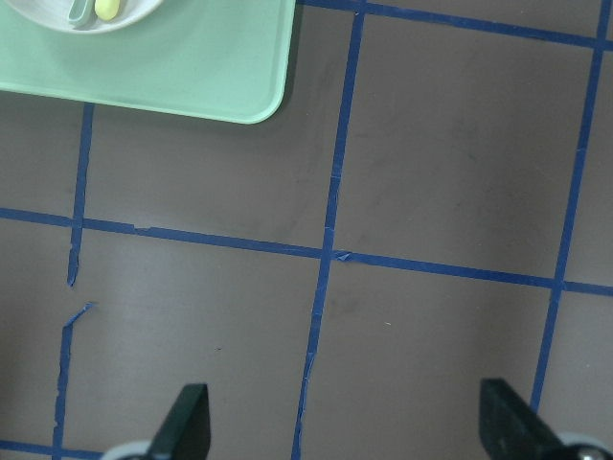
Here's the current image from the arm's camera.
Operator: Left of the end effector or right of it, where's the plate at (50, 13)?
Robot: left
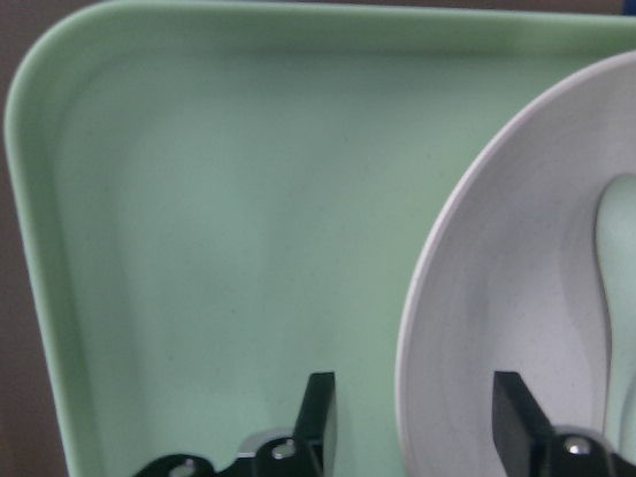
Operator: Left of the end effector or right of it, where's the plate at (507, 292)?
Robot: right
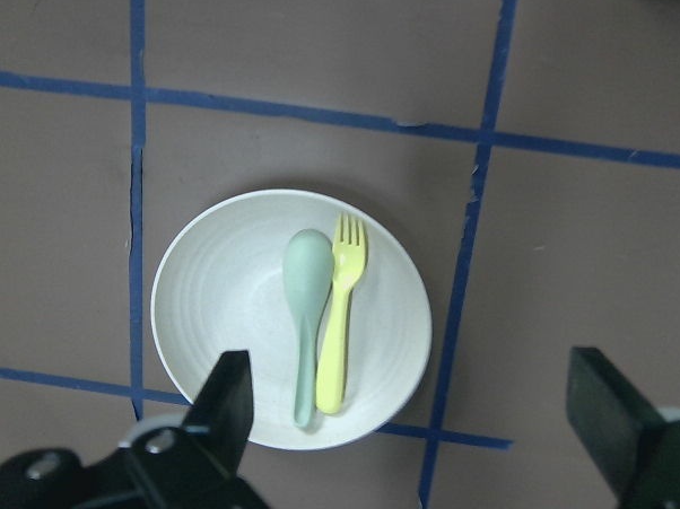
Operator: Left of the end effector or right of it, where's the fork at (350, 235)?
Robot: left
